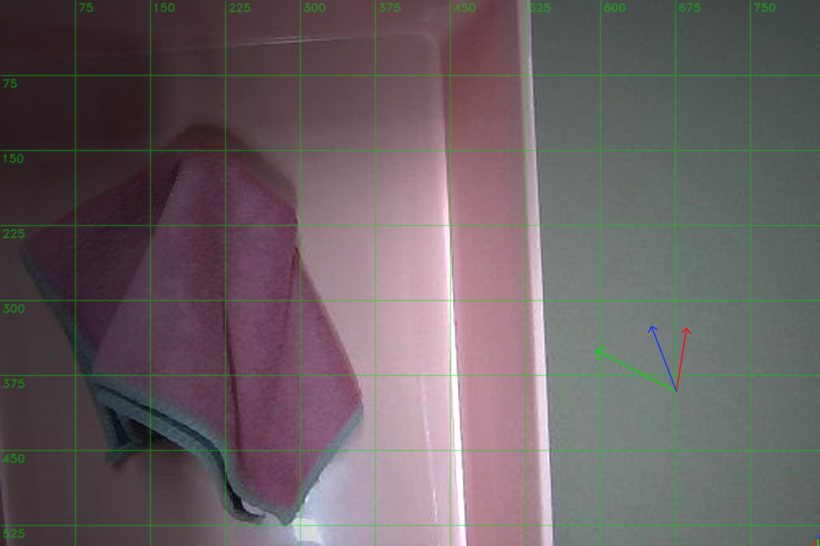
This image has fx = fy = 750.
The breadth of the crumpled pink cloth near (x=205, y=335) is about 11.0 centimetres.
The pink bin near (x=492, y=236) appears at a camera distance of 29.8 centimetres.
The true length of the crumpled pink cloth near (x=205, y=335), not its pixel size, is 17.5 centimetres.
